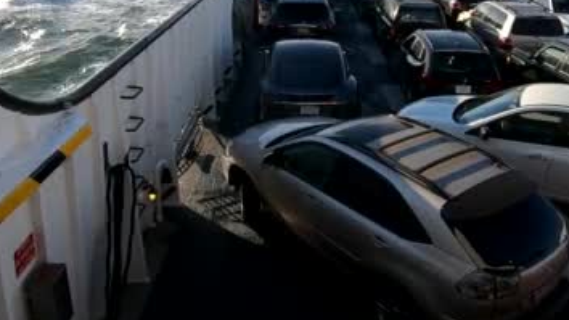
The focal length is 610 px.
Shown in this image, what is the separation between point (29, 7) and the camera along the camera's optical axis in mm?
27805

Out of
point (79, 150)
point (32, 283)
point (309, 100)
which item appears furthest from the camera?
point (309, 100)

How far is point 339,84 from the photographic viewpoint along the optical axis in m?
9.04

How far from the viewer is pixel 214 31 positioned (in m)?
11.1

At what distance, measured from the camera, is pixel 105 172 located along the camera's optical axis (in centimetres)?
528

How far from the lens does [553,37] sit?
11.9 m

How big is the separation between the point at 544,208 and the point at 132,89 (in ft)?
12.8

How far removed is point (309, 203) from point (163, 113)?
263 centimetres

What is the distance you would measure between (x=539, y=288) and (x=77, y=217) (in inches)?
140

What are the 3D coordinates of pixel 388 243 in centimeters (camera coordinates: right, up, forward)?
(84, -67, 490)

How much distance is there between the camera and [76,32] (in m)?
23.0

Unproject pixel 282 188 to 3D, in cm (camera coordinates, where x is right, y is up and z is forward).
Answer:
(-2, -29, 611)

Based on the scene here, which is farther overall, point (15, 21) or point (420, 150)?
point (15, 21)

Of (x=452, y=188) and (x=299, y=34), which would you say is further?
(x=299, y=34)

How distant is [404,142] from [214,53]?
639 centimetres

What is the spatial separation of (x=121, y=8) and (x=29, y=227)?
25428 mm

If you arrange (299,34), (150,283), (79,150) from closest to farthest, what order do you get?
1. (79,150)
2. (150,283)
3. (299,34)

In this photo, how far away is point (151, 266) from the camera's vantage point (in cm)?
628

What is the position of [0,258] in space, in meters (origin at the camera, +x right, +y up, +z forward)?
(-1.59, -0.55, 3.56)

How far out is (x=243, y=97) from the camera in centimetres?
1162

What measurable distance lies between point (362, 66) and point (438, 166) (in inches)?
365

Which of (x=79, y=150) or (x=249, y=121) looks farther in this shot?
(x=249, y=121)

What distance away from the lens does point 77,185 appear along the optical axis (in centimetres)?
468
